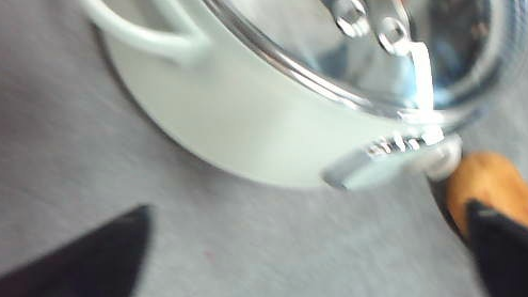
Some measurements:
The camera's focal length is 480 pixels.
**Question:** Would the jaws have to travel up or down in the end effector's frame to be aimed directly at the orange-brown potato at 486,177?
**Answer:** down

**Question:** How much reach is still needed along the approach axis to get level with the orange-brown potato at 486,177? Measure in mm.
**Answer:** 227

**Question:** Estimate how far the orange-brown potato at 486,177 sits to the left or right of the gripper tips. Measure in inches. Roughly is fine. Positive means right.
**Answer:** +6

